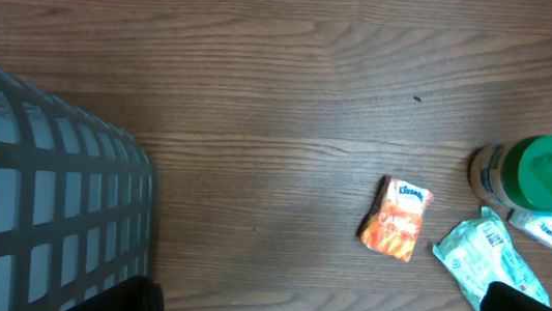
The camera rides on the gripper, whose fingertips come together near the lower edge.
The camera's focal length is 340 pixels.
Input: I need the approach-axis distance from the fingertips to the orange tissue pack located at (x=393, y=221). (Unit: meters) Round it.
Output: 0.20 meters
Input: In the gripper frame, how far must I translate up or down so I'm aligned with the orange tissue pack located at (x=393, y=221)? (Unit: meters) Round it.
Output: 0.11 meters down
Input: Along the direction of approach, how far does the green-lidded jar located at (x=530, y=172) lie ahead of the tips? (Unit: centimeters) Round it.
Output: 18 centimeters
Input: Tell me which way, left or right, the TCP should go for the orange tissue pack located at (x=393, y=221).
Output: right
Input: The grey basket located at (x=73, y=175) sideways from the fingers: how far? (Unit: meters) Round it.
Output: 0.14 meters to the left
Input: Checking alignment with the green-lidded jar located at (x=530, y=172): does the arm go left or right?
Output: right
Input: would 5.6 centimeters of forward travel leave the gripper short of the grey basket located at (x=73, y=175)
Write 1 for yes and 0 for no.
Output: 1
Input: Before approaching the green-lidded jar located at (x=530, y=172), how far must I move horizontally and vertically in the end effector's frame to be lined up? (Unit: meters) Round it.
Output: 0.18 meters to the right; 0.05 meters down
